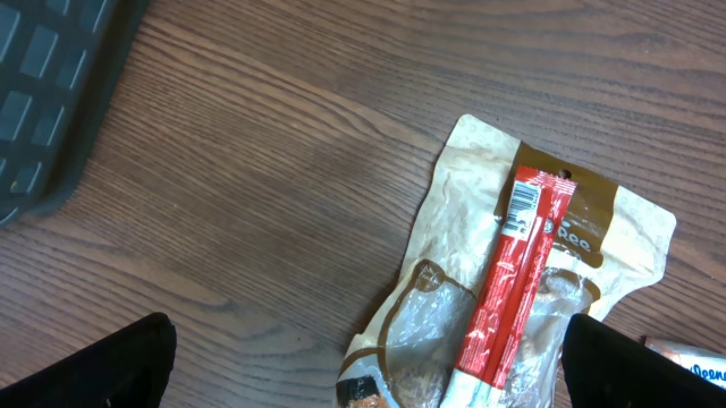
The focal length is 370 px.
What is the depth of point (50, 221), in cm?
27.3
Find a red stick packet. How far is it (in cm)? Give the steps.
Position in the image: (542, 192)
Edges: (483, 286), (532, 302)
Apparent span = √((532 − 483)² + (302 − 286)²) = 52 px
Real span ≈ 2.8 cm
Distance from the camera = focal length × real span ÷ apparent span = 370 × 2.8 ÷ 52 = 19.9 cm
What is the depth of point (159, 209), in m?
0.267
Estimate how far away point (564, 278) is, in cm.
21.9
